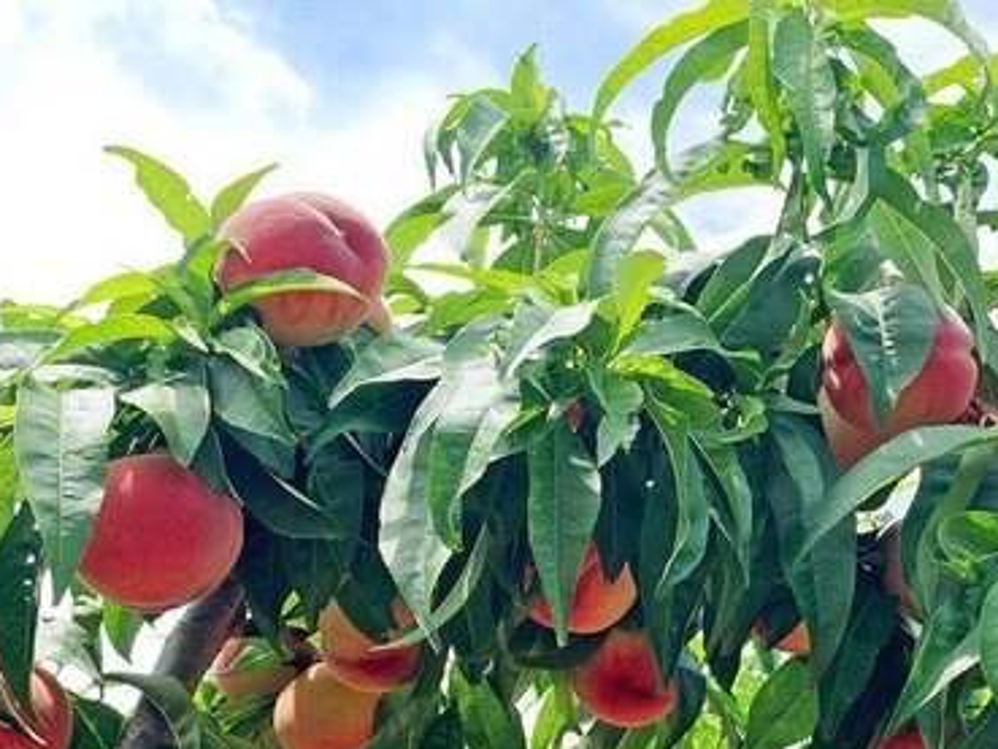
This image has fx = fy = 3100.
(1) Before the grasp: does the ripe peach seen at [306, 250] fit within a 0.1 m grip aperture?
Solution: yes
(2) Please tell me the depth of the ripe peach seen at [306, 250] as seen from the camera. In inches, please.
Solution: 58.8 in
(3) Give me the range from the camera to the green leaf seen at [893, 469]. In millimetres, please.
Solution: 1335 mm
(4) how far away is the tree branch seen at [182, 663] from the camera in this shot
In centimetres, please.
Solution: 155.7 cm
